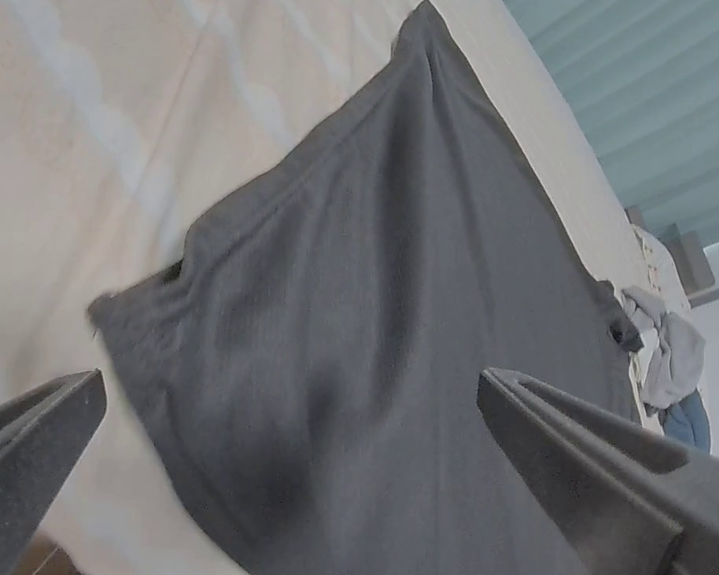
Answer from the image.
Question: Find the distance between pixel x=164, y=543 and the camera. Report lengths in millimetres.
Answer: 114 mm

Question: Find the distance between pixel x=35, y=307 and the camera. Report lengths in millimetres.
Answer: 90 mm

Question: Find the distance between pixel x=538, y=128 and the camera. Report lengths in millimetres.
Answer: 625 mm

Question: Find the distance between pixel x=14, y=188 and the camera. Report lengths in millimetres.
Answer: 87 mm

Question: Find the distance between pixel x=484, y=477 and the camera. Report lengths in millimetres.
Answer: 220 mm

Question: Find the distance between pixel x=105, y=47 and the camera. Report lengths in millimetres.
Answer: 111 mm

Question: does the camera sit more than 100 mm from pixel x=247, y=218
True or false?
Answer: True

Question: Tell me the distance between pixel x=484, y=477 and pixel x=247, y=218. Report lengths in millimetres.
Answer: 185 mm

